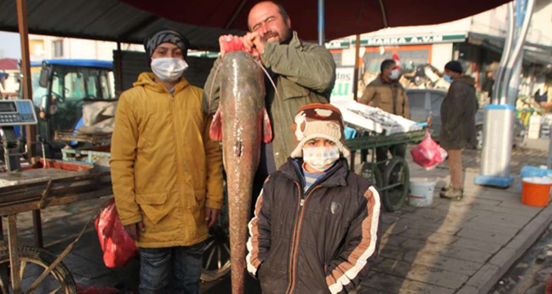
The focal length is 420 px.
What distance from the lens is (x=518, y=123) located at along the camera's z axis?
13.7m

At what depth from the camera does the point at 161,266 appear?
255 cm

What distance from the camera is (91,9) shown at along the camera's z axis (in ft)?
19.1

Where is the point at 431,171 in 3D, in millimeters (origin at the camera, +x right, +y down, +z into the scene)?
(3632, 566, 9771)

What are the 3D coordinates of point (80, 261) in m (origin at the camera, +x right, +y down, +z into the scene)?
(-2.09, 1.23, 4.46)

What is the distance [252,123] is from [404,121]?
440 cm

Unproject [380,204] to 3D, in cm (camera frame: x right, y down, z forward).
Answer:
(52, 29, 208)

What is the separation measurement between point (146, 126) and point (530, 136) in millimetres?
18300

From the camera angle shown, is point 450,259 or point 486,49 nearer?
point 450,259

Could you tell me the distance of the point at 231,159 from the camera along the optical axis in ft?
7.50

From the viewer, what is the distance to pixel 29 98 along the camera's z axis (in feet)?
11.8

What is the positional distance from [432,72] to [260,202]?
18974 millimetres

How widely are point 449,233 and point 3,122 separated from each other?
4953mm

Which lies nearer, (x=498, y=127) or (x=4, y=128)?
(x=4, y=128)

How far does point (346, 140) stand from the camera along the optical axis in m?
4.91

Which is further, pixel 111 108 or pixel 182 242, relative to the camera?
pixel 111 108

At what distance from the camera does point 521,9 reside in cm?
925

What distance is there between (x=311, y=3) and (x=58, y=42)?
3208cm

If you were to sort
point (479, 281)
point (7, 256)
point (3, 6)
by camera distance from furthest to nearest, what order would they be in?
point (3, 6) > point (479, 281) > point (7, 256)

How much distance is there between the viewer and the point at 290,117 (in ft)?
7.93

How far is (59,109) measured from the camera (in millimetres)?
9152

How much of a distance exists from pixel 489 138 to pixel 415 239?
385 centimetres

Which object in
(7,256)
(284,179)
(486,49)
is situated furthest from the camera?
(486,49)
